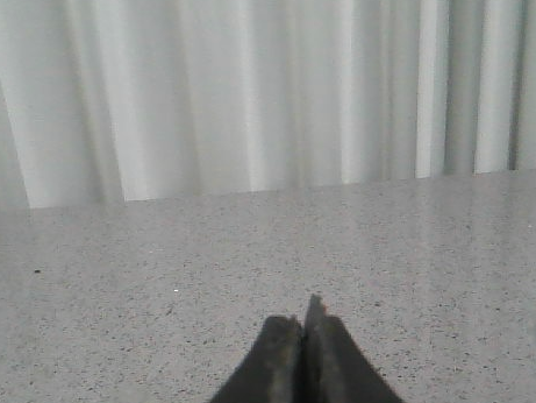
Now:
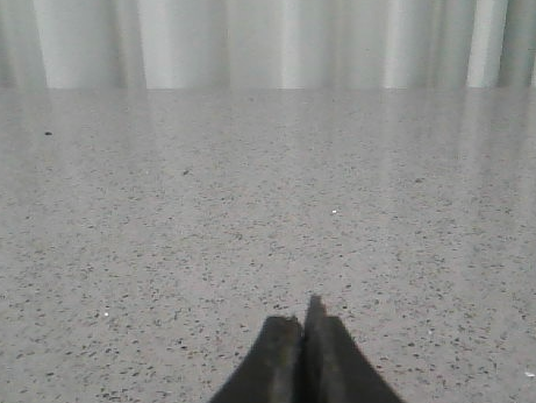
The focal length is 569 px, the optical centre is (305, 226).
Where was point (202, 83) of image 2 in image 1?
[176, 191]
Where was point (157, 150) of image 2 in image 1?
[142, 284]
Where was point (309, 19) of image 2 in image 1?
[270, 129]
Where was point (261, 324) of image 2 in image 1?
out of view
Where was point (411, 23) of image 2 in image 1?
[362, 126]
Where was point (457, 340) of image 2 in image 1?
out of view
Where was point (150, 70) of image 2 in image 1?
[126, 184]
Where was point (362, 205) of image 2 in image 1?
hidden
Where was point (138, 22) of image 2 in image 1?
[113, 143]
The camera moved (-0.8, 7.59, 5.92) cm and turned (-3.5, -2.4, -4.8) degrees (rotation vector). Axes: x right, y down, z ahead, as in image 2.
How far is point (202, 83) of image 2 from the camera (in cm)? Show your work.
Match in image 1: (176, 191)
Lens distortion: small
With the camera's turn undone = (176, 191) rotated by (3.5, 2.4, 4.8) degrees = (205, 147)
Parallax in y = 147 − 83 = 64 px
Pixels from centre = 147 − 226 = -79 px
Depth = (focal length × move down − pixels from centre × move ahead) / parallax = (569 × 7.59 − (-79) × 5.92) / 64 = (4318.71 − (-467.68)) / 64 = 4786.39 / 64 = 74.8 cm
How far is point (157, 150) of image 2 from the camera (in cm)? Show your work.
Match in image 1: (142, 284)
Lens distortion: small
With the camera's turn undone = (142, 284) rotated by (3.5, 2.4, 4.8) degrees = (165, 236)
Parallax in y = 236 − 150 = 86 px
Pixels from centre = 236 − 226 = 10 px
Depth = (focal length × move down − pixels from centre × move ahead) / parallax = (569 × 7.59 − 10 × 5.92) / 86 = (4318.71 − 59.2) / 86 = 4259.51 / 86 = 49.5 cm
